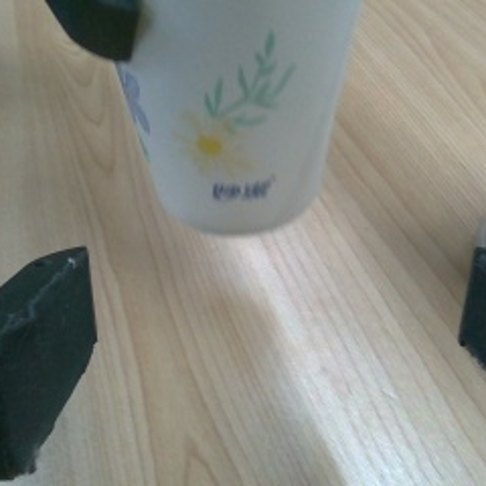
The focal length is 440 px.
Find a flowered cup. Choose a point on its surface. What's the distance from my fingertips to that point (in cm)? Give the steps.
Where the fingertips would meet: pixel (273, 268), depth ≈ 11.2 cm
Flowered cup: pixel (231, 75), depth ≈ 8.8 cm
Forward = object depth − fingertip depth = 8.8 − 11.2 = -2.4 cm
Right of the fingertips ≈ -1.0 cm
Down from the fingertips ≈ -4.0 cm
Distance = √(forward² + right² + down²) = √((-2.4)² + (-1.0)² + (-4.0)²) = 4.8 cm
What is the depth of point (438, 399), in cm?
16.1
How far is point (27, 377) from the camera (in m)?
0.065
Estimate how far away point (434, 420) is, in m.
0.156
